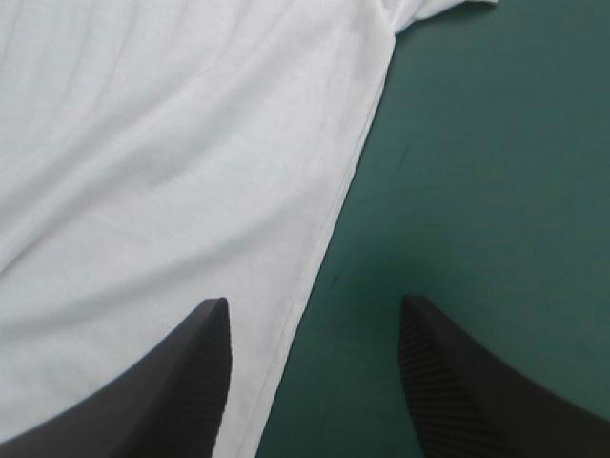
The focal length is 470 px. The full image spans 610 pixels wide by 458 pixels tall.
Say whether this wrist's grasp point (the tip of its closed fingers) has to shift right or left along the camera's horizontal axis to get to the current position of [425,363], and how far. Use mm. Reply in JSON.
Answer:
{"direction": "right", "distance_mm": 24}

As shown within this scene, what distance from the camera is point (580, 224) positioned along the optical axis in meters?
0.257

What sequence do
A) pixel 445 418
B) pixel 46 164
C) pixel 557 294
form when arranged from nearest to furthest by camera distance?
pixel 445 418 < pixel 557 294 < pixel 46 164

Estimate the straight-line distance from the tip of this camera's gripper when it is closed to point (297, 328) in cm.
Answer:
16.2

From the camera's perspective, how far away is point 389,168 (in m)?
0.280

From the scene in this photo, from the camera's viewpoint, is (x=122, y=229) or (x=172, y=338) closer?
(x=172, y=338)

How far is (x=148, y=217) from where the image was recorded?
0.303 metres

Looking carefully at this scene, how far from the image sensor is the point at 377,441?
0.264 m

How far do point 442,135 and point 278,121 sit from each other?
0.325 ft

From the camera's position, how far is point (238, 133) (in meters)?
0.299

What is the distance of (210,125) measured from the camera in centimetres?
30.3

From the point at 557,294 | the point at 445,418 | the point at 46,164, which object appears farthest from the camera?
the point at 46,164

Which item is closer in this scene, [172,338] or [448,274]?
[172,338]

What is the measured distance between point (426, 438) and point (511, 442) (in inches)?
1.71

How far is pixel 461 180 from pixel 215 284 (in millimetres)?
158

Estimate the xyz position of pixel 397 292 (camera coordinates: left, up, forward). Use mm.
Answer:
(-54, -49, 271)

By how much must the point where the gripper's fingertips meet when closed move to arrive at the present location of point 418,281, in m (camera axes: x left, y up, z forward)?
(-0.064, -0.010, 0.147)

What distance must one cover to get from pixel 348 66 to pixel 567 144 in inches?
5.21

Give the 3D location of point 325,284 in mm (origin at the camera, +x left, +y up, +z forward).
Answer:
(-13, -46, 279)

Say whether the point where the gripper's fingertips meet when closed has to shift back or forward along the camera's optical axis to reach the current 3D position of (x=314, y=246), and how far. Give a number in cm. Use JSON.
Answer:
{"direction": "forward", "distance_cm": 15.8}

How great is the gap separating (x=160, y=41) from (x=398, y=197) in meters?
0.190

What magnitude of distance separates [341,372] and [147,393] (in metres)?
0.210

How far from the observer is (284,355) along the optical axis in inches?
10.79

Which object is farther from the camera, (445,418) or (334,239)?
(334,239)

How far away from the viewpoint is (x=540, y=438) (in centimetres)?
6.2

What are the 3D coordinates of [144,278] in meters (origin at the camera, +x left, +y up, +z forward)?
(0.101, -0.045, 0.298)

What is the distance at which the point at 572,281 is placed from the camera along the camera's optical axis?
255 mm
